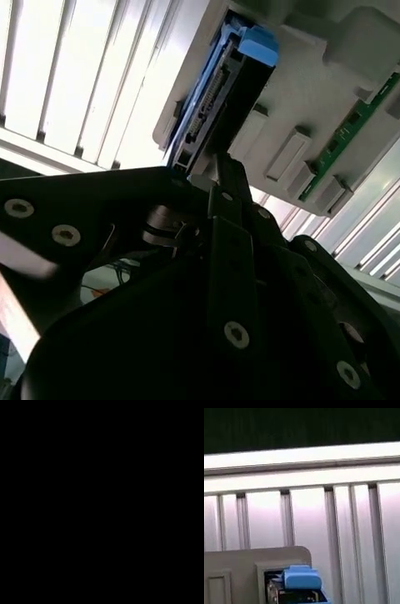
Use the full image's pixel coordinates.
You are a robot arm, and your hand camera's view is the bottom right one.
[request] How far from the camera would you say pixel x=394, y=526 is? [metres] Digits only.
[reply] 0.34
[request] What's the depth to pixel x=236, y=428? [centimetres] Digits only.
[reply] 114
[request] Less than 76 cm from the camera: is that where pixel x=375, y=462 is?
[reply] yep
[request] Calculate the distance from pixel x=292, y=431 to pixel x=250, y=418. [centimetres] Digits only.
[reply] 13
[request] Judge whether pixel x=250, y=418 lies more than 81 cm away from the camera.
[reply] yep
